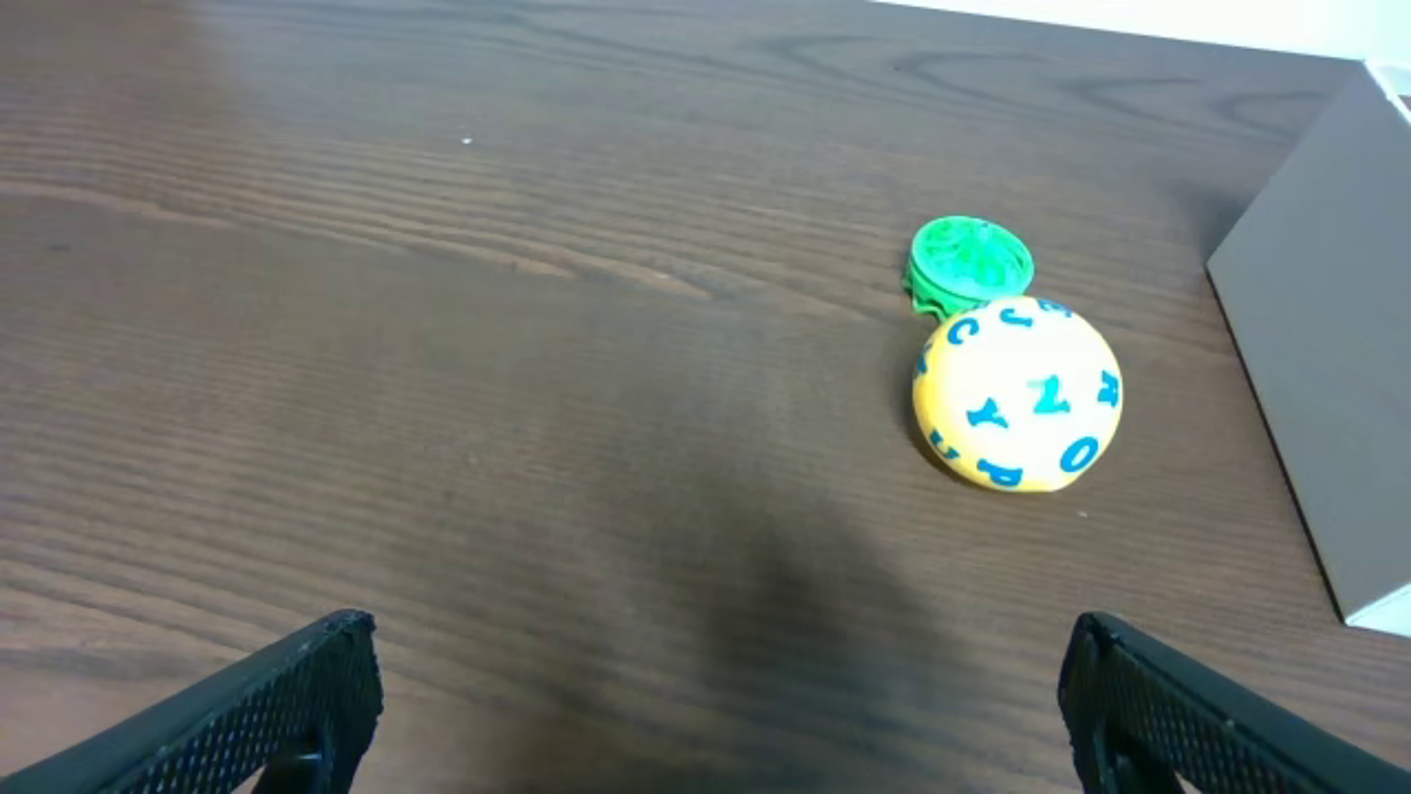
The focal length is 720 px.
> Does the blue-lettered yellow ball seen at <1017, 387> measure wider than 0.04 metres across? Answer yes or no.
Yes
> Guess how far the blue-lettered yellow ball seen at <1017, 387> is from the lens.
Approx. 0.214 metres
